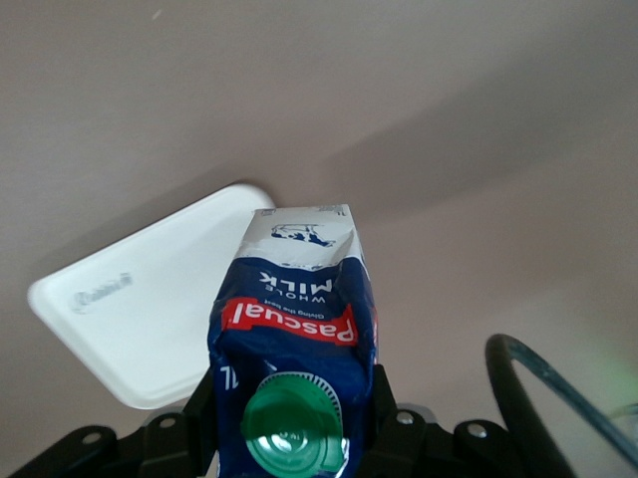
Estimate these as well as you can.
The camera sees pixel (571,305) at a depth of 47.0 cm.
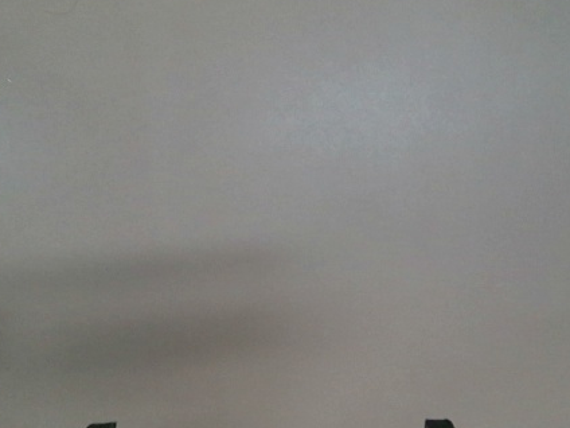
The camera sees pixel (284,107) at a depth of 60.8 cm.
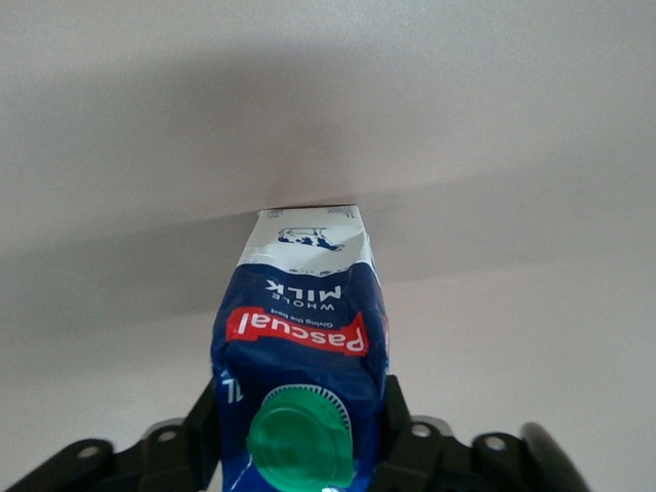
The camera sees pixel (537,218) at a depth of 30.7 cm.
